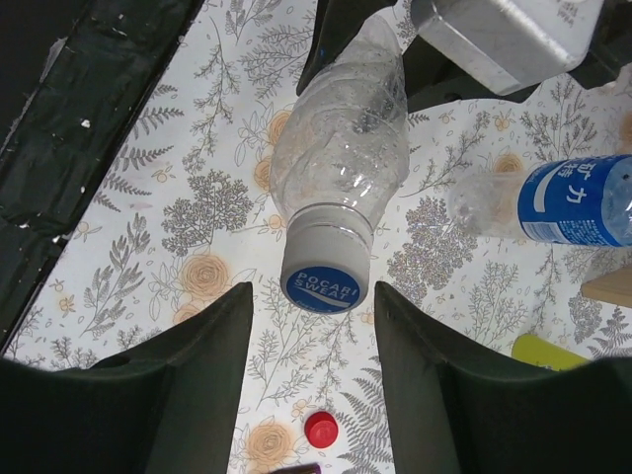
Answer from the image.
(1) How far back from the lens is the spot at (242, 322)? Report lengths in metres. Leave out the unit.
Solution: 0.129
(2) How far does the spot at (222, 107) lie from the point of view of this shot? Report lengths in metres. Leave out the unit.
Solution: 0.329
(3) What's the camera depth reading for the spot at (112, 202)? Report lengths in metres. Leave out the unit.
Solution: 0.313
(4) What's the depth to the spot at (168, 240)? Report lengths in metres. Leave out the unit.
Solution: 0.327
(5) What's the depth of the spot at (496, 187) in this frame? Report lengths in metres. Leave out the unit.
Solution: 0.337
(6) What's the range from the camera to the spot at (265, 421)? Report lengths in metres. Leave out the unit.
Solution: 0.362
(7) How distant is the spot at (265, 421) from the spot at (168, 240)? Report lengths in metres. Leave out the unit.
Solution: 0.189
(8) Distance between the spot at (242, 322) and the spot at (496, 187) please
Report lengths in metres. Leave out the unit.
Solution: 0.286
